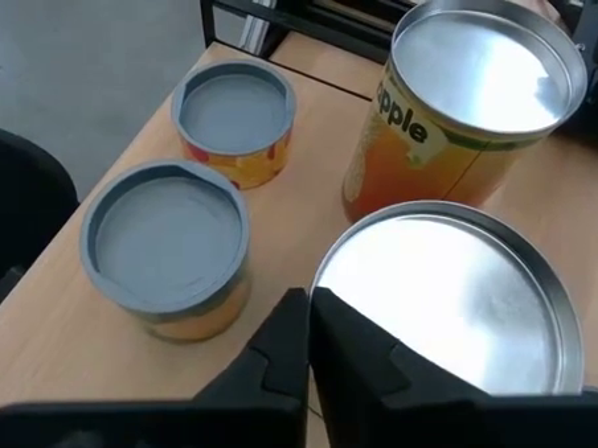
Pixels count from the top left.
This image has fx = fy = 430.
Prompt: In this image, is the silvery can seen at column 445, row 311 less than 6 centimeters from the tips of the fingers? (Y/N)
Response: Y

